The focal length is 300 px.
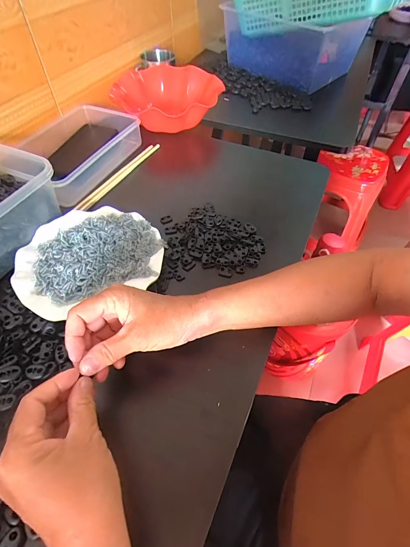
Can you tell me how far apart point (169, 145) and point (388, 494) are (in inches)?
25.45

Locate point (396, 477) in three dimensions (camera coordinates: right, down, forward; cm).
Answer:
(14.3, 15.3, 22.7)

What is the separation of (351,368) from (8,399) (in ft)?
3.776

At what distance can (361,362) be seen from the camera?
1.120 metres

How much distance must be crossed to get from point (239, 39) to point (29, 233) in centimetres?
77.4

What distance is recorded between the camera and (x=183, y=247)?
43.6 centimetres

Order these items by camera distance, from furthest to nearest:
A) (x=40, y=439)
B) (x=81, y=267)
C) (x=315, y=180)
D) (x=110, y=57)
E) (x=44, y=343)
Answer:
(x=110, y=57) → (x=315, y=180) → (x=81, y=267) → (x=44, y=343) → (x=40, y=439)

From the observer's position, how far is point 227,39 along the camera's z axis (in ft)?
2.820

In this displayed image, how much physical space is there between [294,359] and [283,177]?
22.80 inches

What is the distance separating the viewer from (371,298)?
1.080ft

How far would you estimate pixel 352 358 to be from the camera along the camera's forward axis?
1125 mm

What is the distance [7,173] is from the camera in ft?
1.546

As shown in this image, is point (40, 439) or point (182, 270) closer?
point (40, 439)

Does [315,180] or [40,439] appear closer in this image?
[40,439]

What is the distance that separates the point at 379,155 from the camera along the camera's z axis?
45.20 inches

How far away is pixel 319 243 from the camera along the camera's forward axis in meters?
0.695

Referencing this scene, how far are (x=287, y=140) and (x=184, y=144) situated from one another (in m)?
0.221

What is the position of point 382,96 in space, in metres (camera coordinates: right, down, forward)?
(0.671, -0.670, 1.149)

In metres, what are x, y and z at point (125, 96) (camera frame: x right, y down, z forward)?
(-0.174, -0.389, 0.667)

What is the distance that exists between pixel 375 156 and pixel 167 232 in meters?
1.059

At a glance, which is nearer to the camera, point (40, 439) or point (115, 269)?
point (40, 439)

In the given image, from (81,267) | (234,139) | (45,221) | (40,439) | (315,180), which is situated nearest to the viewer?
(40,439)

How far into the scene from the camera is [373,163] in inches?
44.19
